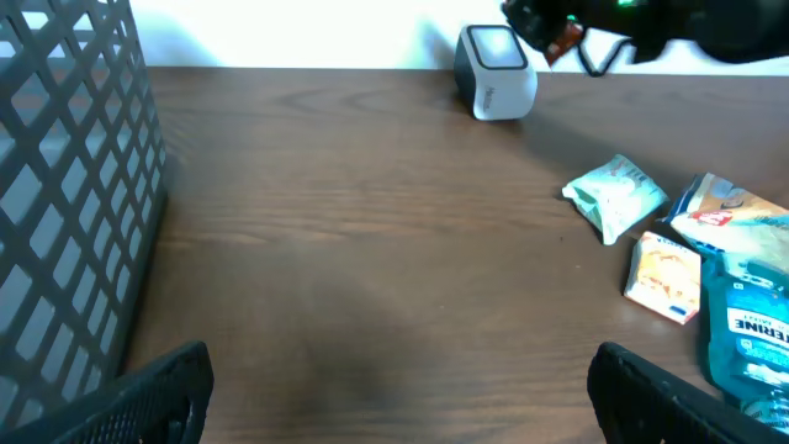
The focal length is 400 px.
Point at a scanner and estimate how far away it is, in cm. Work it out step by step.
Location: (496, 75)
Opposite edges: (495, 25), (495, 120)
Size in pixels = 120 - 25 = 95 px
Real size ~ 12.6 cm
Depth = focal length * real size / size in pixels = 400 * 12.6 / 95 = 53.1 cm
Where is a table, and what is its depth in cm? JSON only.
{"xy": [345, 247], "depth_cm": 36.7}
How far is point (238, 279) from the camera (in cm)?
33.3
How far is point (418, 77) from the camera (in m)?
0.59
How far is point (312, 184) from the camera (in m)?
0.42
